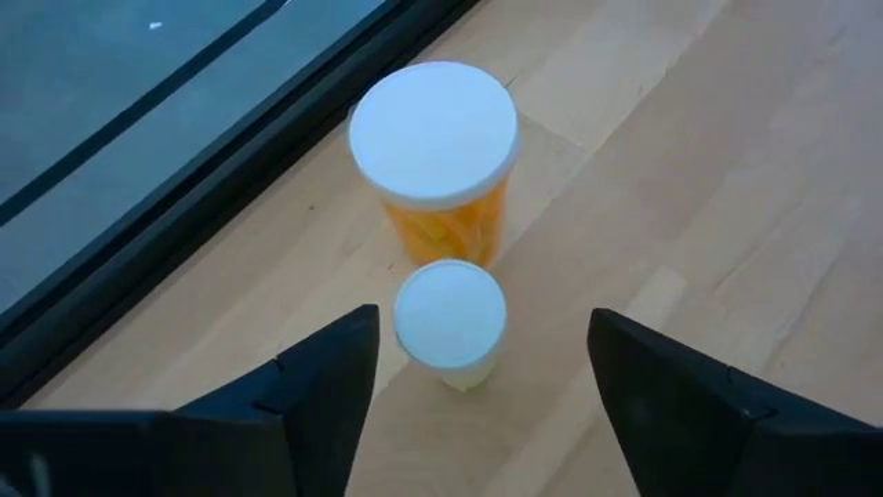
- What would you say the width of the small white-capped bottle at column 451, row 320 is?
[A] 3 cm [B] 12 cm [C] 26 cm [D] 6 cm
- [A] 3 cm
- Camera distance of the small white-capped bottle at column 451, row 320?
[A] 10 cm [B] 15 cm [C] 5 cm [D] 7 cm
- [A] 10 cm
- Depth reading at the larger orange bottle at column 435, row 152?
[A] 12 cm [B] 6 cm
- [A] 12 cm
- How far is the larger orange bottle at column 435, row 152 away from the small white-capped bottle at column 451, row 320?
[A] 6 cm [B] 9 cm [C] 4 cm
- [C] 4 cm
